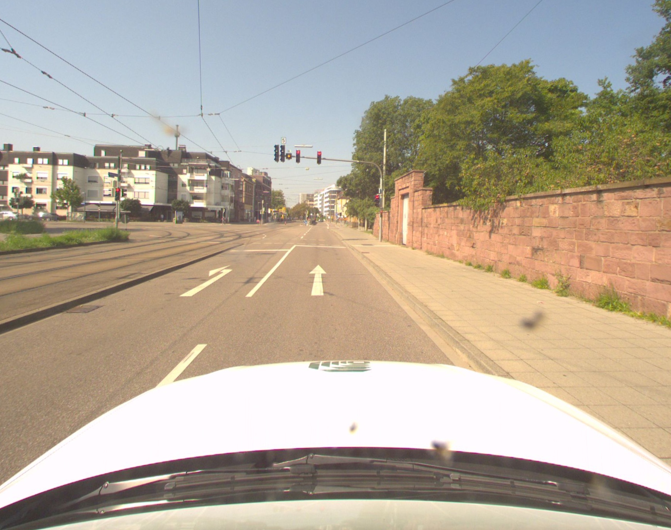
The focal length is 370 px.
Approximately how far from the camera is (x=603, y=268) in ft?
20.1

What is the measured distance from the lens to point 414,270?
33.7 feet

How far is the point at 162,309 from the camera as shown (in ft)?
21.6

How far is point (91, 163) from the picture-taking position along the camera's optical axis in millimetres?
71640

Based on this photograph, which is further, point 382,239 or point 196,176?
point 196,176

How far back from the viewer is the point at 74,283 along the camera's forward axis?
8.39 meters

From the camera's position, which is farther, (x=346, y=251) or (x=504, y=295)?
(x=346, y=251)

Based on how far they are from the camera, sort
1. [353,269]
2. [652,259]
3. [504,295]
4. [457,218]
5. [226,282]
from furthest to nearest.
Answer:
[457,218] → [353,269] → [226,282] → [504,295] → [652,259]

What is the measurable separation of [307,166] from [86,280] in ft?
147

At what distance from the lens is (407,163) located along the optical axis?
3528 centimetres

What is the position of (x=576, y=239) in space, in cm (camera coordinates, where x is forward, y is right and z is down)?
(675, 434, -48)

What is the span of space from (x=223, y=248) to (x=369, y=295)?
1189 cm

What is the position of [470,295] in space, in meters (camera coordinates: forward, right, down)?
(6.95, 2.46, 0.53)

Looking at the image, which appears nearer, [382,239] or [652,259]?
[652,259]

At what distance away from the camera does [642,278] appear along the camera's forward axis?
5.42 metres

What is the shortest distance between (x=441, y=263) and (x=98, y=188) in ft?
260

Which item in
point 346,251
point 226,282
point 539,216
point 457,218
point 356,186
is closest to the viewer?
point 539,216

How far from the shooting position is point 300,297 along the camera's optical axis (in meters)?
7.49

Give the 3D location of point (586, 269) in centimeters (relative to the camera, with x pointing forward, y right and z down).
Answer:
(653, 433, 5)

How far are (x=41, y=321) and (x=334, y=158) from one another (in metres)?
20.5

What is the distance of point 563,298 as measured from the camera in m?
6.68

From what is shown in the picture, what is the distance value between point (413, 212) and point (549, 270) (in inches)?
441

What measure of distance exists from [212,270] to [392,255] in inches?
263
